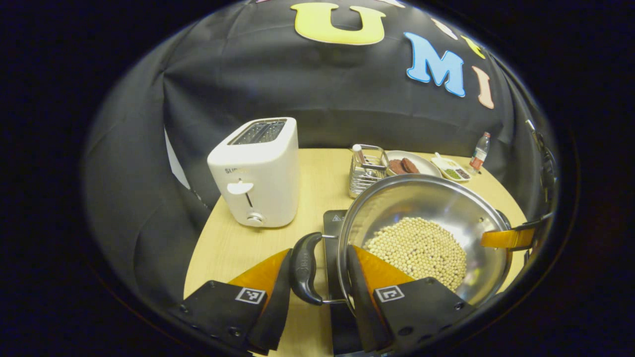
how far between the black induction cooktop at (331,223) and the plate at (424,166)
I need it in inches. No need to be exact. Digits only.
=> 19
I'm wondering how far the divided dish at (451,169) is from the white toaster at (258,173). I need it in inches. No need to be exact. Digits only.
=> 27
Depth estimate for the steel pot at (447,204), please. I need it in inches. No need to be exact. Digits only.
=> 8
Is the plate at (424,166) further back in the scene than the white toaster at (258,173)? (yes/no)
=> Yes.
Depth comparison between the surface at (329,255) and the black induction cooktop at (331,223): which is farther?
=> black induction cooktop at (331,223)
